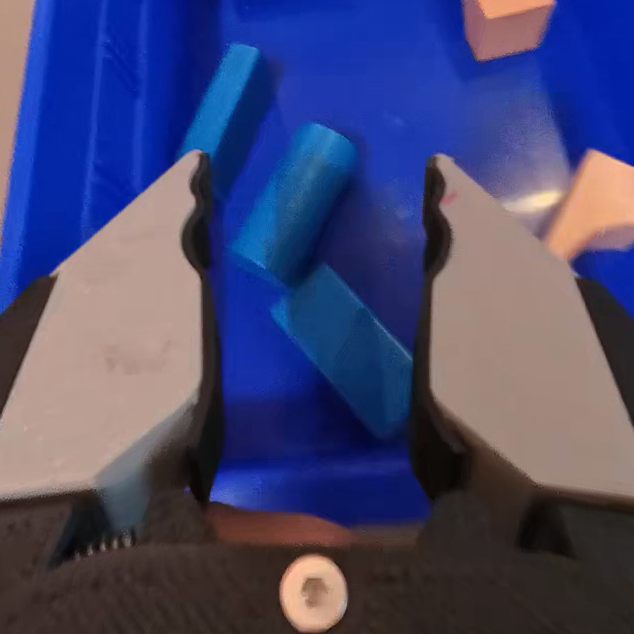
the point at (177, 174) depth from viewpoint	0.115 m.
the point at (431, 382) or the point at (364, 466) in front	The point at (431, 382).
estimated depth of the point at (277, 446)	0.220 m.
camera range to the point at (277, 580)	0.057 m.
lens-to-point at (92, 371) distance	0.078 m.
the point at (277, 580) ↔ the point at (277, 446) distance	0.165 m.
